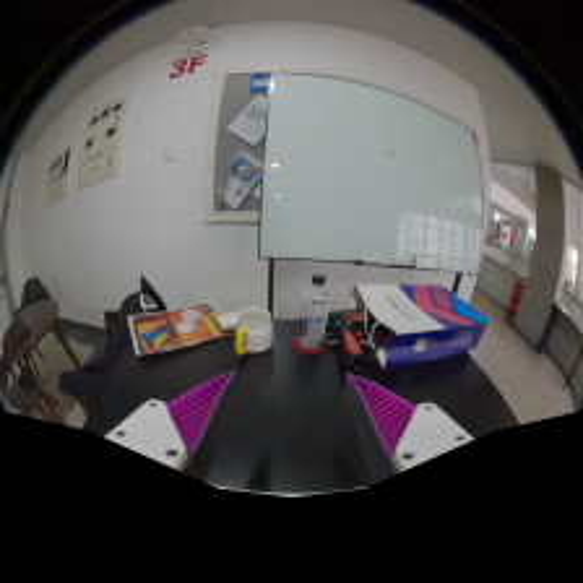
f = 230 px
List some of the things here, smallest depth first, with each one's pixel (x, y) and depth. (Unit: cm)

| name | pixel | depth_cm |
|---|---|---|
| clear plastic bottle | [313, 308] | 51.0 |
| white mug | [253, 334] | 51.1 |
| blue cardboard box | [422, 324] | 51.3 |
| colorful magazine | [157, 331] | 55.9 |
| black and red object | [347, 331] | 57.4 |
| whiteboard | [352, 170] | 81.4 |
| gray bulletin board | [222, 121] | 99.2 |

